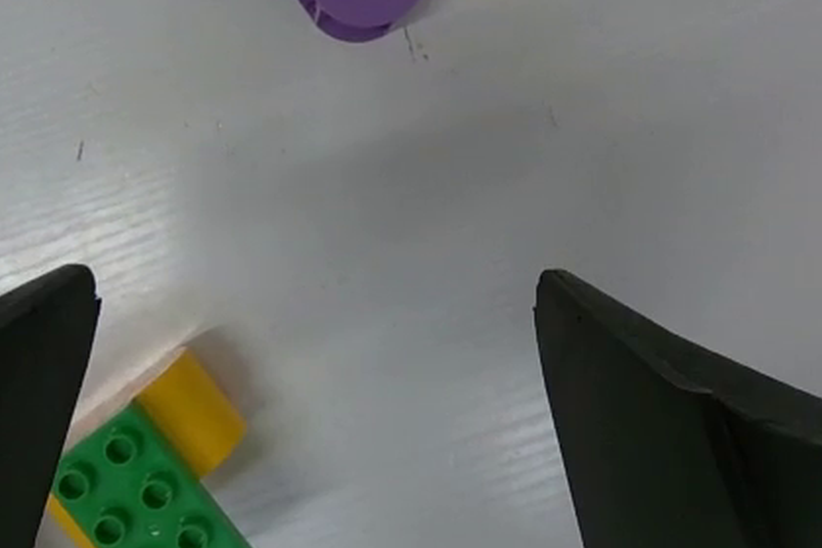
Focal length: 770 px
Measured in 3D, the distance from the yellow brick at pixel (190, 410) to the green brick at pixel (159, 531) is 0.034 metres.
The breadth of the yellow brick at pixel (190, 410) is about 0.032 metres.
